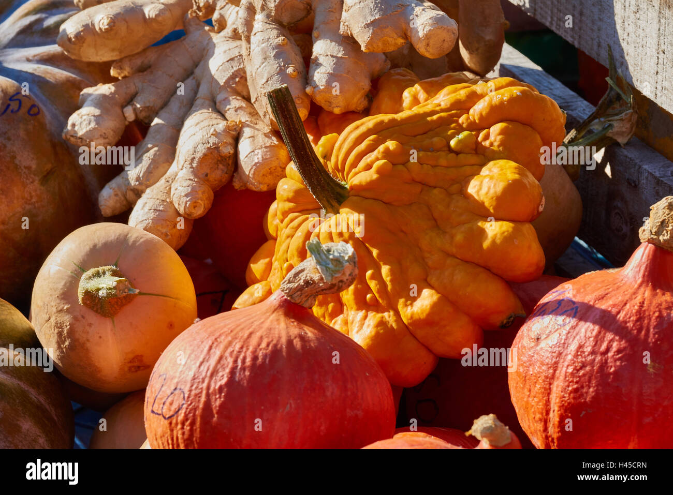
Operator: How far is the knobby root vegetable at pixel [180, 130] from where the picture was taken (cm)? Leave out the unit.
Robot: 84.7
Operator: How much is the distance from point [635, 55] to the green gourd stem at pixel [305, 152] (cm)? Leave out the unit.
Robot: 26.0
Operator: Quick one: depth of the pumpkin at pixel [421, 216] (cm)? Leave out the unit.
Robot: 69.8
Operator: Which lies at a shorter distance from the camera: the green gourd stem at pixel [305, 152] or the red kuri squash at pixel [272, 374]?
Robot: red kuri squash
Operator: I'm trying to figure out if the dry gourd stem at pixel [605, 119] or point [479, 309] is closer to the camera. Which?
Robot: point [479, 309]
